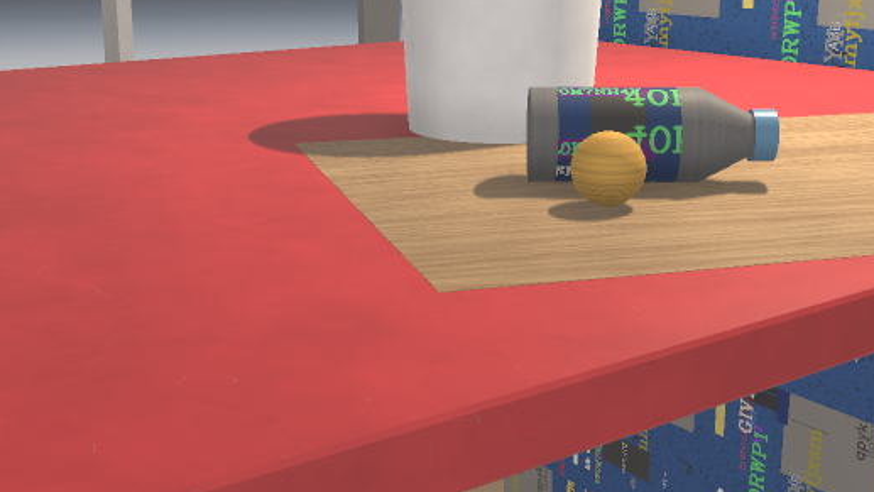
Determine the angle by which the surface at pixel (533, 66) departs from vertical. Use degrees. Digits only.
3
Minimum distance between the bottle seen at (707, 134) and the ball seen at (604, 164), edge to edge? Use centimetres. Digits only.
1.3
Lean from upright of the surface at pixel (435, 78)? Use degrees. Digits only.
3
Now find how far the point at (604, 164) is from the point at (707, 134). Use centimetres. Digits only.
8.1
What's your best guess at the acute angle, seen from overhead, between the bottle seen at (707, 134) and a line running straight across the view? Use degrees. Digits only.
1
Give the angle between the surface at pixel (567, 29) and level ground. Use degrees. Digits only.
87
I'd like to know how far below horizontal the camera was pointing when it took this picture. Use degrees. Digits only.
16
